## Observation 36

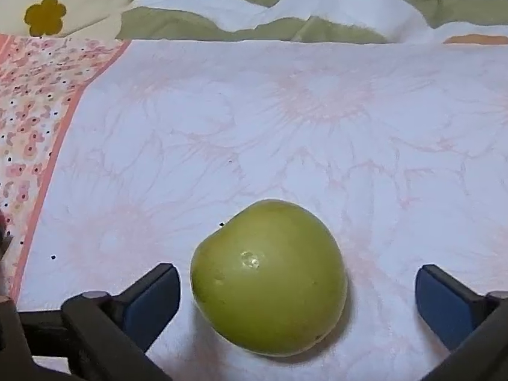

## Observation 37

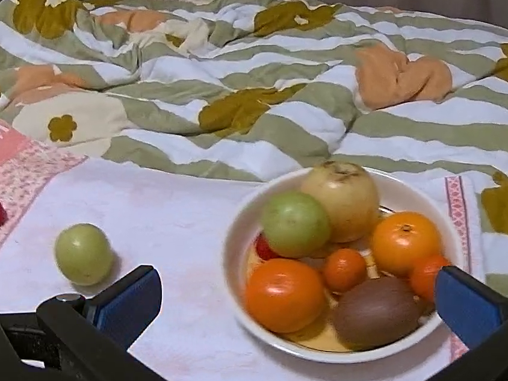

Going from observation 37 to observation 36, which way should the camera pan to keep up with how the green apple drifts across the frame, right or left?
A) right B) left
A) right
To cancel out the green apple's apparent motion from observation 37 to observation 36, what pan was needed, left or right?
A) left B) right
B) right
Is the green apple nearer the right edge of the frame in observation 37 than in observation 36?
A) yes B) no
B) no
